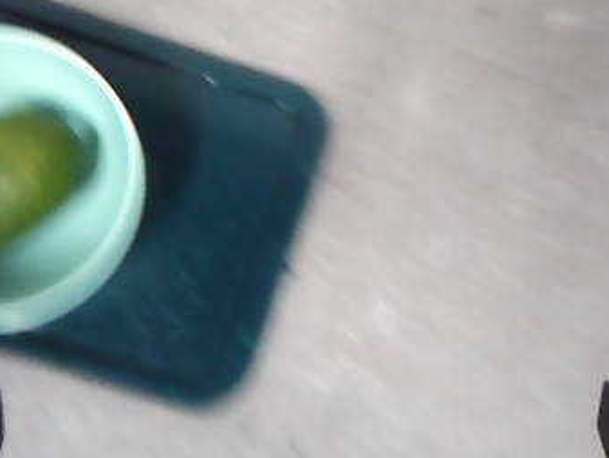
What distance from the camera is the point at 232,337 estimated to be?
0.380 m

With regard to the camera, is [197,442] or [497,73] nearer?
[197,442]

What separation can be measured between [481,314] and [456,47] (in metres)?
0.134

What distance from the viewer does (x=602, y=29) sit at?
0.423m

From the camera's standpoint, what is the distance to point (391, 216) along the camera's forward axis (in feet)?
1.311

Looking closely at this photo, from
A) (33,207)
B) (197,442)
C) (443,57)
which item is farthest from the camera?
(443,57)

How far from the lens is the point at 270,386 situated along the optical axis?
38.5 cm

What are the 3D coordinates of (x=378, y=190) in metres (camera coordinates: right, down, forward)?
(0.036, -0.019, 0.400)

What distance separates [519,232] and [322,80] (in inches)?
4.88

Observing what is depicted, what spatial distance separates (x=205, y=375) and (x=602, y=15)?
0.895ft

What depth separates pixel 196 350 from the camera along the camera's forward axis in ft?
1.239

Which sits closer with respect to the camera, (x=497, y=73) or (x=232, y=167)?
(x=232, y=167)

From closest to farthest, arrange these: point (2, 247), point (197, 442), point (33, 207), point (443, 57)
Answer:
1. point (33, 207)
2. point (2, 247)
3. point (197, 442)
4. point (443, 57)

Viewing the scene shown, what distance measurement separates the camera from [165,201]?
0.383 meters

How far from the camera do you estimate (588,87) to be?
0.419 m

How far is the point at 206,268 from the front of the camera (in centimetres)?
38.2

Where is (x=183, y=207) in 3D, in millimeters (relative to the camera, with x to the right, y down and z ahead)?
(-57, -10, 384)

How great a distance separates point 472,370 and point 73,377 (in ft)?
0.619

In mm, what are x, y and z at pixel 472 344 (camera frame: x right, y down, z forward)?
(82, 56, 399)

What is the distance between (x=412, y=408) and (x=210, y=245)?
124 mm

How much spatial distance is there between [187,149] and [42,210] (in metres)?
0.080

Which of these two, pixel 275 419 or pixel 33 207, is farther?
pixel 275 419

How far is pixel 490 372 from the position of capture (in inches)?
15.70
